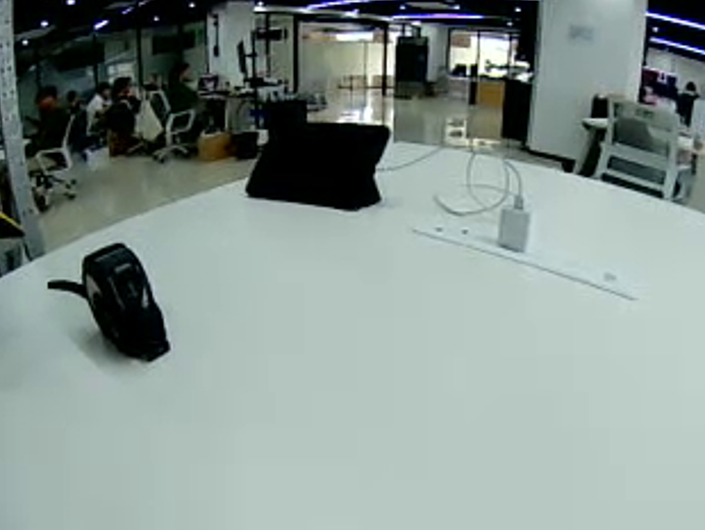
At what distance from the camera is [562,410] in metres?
0.31

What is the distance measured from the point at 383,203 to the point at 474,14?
6.09 m

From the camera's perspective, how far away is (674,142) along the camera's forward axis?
2.44 meters

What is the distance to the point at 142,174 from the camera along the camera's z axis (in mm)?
4515

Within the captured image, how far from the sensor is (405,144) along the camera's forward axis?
1273 millimetres

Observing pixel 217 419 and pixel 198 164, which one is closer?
pixel 217 419

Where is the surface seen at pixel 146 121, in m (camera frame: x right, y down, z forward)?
(-2.285, -1.703, 4.961)

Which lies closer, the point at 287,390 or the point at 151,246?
the point at 287,390

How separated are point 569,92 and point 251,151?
3.67 meters

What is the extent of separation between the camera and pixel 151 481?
259 millimetres

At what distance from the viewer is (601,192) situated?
2.992 feet

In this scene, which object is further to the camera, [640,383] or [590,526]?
[640,383]

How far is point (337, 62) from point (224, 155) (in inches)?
84.62

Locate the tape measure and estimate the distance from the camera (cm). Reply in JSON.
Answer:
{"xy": [123, 301], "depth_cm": 36.9}

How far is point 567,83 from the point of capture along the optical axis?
510.2 centimetres

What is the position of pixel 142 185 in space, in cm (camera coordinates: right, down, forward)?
(-189.0, -79.2, 408.2)

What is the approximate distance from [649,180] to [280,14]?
5.17m

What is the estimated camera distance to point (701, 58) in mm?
4765
